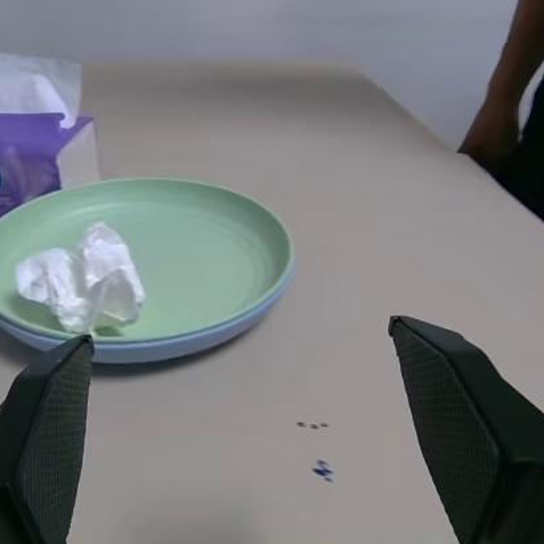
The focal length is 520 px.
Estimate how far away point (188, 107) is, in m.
0.76
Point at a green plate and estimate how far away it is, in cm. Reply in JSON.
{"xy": [212, 253], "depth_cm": 36.9}
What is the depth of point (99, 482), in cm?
22.1
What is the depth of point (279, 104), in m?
0.79
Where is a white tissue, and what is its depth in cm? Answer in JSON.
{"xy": [91, 286], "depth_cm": 27.3}
